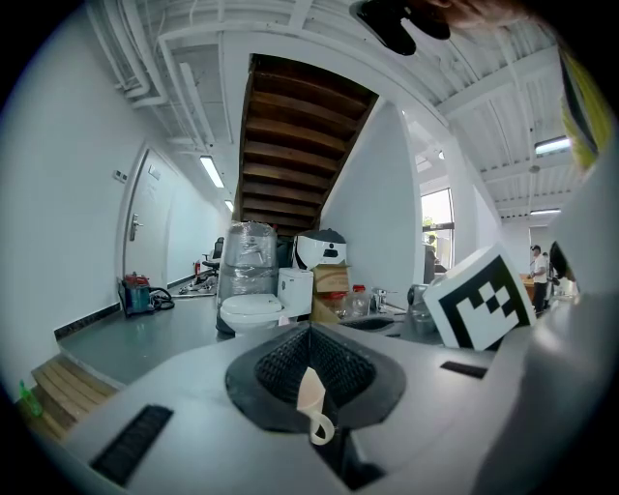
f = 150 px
1. Tell me the distance from the viewpoint to the spot at column 375, row 179. Report lengths in centimetres. Roughly is fine.
About 131 centimetres
2. Tell me the distance from the viewpoint to the spot at column 398, row 166. Report lengths in centimetres. Roughly is fine.
About 105 centimetres
3. Tell me the distance from the viewpoint to the spot at column 296, row 225. Report lengths in centimetres. Roughly is fine.
About 252 centimetres
4. Tell me the distance from the viewpoint to the spot at column 326, row 196. Report lengths in centimetres. Roughly is fine.
About 208 centimetres
5. Tell me the distance from the viewpoint to the spot at column 341, row 261. Report lengths in centimetres. Roughly is fine.
About 139 centimetres
6. Tell me the distance from the viewpoint to the spot at column 318, row 128. Report lengths in centimetres. Roughly is fine.
About 137 centimetres
